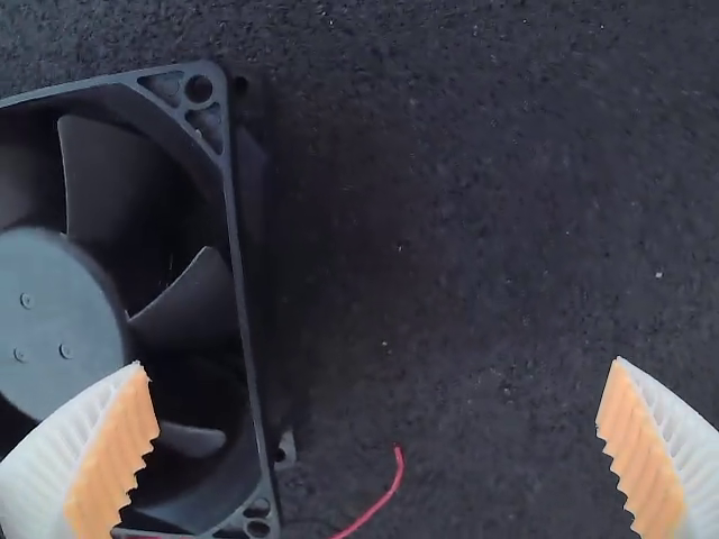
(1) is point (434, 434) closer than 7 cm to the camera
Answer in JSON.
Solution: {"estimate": false}
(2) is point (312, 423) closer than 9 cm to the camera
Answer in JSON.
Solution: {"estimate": false}
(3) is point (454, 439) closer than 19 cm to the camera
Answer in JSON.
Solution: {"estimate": true}
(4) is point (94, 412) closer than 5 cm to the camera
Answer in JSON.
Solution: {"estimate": false}
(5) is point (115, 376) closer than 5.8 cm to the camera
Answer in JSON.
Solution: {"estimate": false}
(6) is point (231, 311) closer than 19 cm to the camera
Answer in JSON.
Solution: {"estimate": true}
